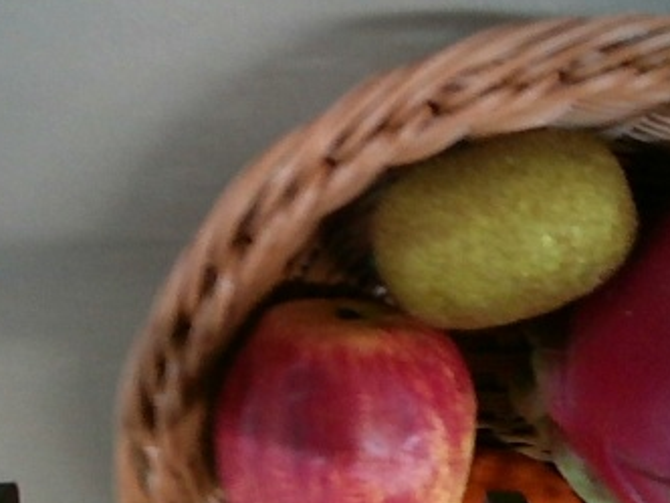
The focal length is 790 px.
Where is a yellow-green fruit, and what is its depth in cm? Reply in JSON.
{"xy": [493, 231], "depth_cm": 18.1}
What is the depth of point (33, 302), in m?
0.258
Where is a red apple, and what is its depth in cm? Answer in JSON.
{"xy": [346, 407], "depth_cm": 19.0}
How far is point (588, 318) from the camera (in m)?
0.202
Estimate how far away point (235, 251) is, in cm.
18.6
